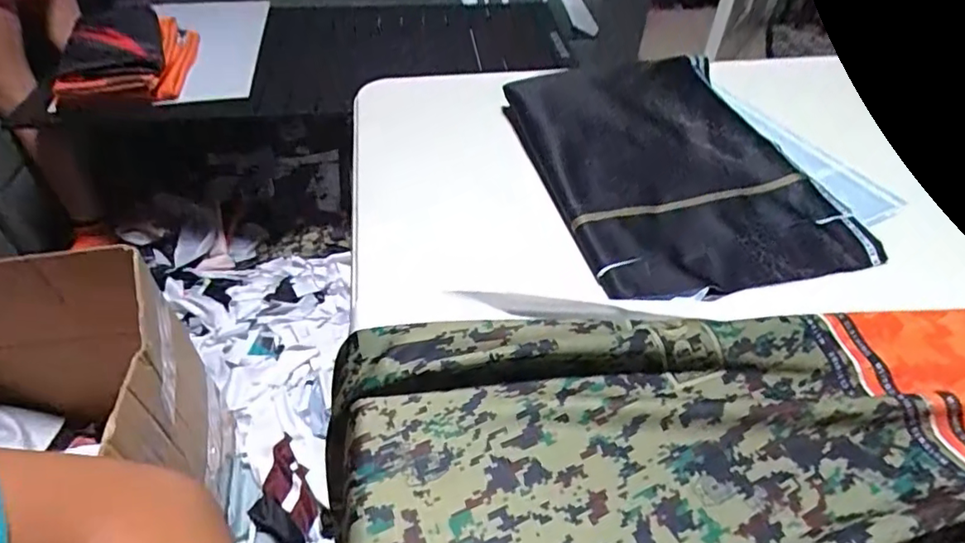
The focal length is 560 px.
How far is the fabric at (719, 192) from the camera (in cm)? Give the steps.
Edge pixels: (504, 88), (886, 258)
True span: about 33.3 cm
Span in pixels = sqrt((886 - 504)^2 + (258 - 88)^2) = 418 px
Distance from the camera = focal length * true span / span in pixels = 560 * 33.3 / 418 = 44.6 cm
